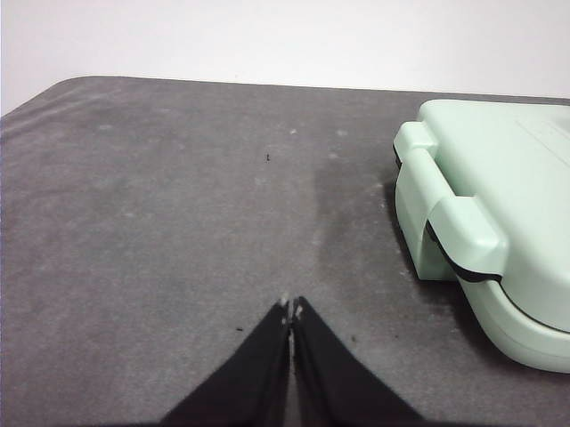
Say how far the spot at column 178, row 253 is from the spot at column 512, row 169.
A: 6.1 inches
B: 9.6 inches
C: 3.8 inches
D: 2.4 inches
-> B
What is the true 3D distance from the spot at column 279, row 161 to the spot at column 552, row 413?
A: 26.5 inches
B: 12.9 inches
-> B
What's the camera's distance to the spot at column 279, row 161?
A: 11.6 inches
B: 17.8 inches
-> B
Tell me how far into the scene the spot at column 146, row 286 sits, measured from the camera.
A: 7.4 inches
B: 25.6 inches
C: 11.2 inches
D: 16.9 inches
-> C
